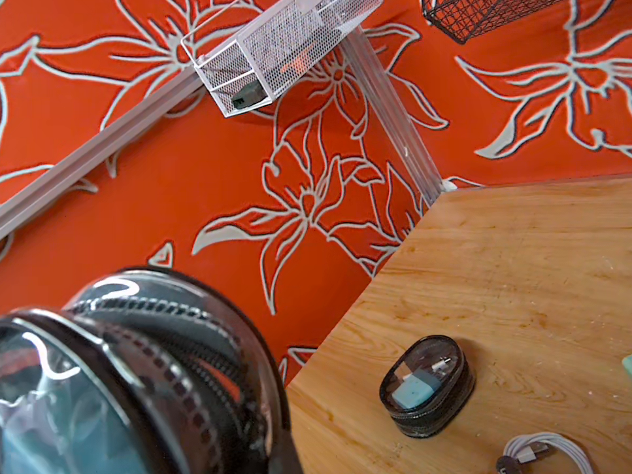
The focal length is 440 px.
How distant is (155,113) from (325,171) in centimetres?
31.5

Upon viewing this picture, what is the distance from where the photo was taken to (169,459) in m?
0.08

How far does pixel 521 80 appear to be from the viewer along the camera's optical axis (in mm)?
667

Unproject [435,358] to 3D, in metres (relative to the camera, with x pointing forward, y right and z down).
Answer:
(0.514, 0.129, 0.124)

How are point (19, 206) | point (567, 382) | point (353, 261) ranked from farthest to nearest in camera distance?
point (353, 261), point (19, 206), point (567, 382)

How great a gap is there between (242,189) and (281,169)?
0.261ft

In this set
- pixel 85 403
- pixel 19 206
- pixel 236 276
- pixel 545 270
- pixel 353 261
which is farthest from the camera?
pixel 353 261

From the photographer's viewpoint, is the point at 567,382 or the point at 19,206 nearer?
the point at 567,382

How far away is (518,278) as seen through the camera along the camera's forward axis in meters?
0.59

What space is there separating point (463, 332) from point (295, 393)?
250 mm

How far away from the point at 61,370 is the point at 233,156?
0.61 metres

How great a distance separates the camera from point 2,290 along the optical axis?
0.49m

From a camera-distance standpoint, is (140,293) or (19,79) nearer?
(140,293)

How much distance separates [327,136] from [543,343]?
0.45 m

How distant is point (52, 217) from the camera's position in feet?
1.72

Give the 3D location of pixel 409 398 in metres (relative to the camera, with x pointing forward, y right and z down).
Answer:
(0.491, 0.095, 0.158)

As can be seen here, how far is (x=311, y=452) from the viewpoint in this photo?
556 mm

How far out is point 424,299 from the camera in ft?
2.16

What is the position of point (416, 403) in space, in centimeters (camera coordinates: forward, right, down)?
(48.0, 10.0, 15.9)

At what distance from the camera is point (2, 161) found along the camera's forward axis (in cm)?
49.0

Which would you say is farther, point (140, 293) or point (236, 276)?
point (236, 276)

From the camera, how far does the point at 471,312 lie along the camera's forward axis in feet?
1.94

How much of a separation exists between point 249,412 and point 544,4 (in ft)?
1.61
